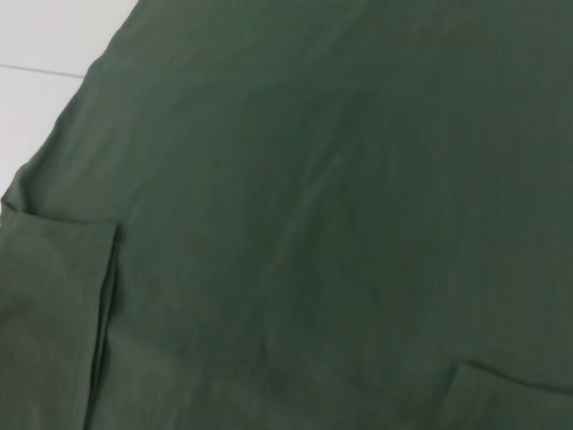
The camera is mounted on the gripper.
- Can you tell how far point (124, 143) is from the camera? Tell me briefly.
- The image puts point (124, 143) at a depth of 47.1 cm.
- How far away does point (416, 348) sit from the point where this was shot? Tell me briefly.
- Point (416, 348) is at a depth of 30.7 cm.
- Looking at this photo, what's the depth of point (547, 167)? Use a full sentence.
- In this image, the depth of point (547, 167) is roughly 33.9 cm.
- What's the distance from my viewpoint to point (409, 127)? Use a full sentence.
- In this image, the depth of point (409, 127) is roughly 38.5 cm.
